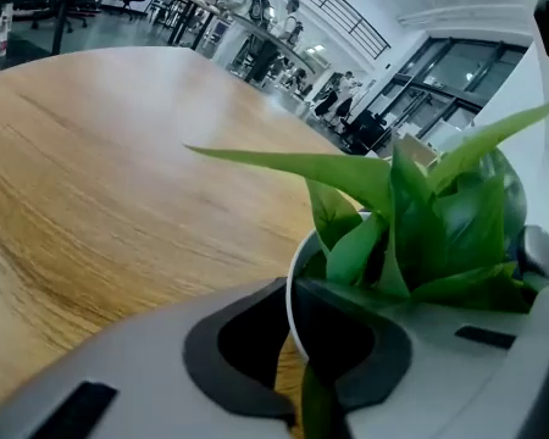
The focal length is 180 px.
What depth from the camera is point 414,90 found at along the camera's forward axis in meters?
3.22

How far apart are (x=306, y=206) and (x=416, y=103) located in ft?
16.67

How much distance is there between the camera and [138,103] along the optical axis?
220mm

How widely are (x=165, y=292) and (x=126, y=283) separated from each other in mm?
29

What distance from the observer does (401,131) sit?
3362 mm

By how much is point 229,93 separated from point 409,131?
4.44m

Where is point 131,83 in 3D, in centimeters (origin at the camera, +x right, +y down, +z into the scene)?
(-26.5, -23.1, 23.2)

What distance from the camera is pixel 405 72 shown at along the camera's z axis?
3492 millimetres

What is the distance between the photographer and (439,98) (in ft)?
8.50

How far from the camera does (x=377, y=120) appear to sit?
341.7 cm

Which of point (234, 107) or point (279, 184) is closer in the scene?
point (279, 184)

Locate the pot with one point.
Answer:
[289,285]

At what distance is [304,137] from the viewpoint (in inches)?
25.20

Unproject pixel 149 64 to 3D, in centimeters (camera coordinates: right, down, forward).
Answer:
(-31.6, -36.1, 30.7)

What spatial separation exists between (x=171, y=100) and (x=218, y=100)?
0.510 feet

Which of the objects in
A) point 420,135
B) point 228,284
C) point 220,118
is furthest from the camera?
point 420,135

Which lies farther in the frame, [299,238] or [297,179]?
[297,179]

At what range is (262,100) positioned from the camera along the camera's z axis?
2.129ft
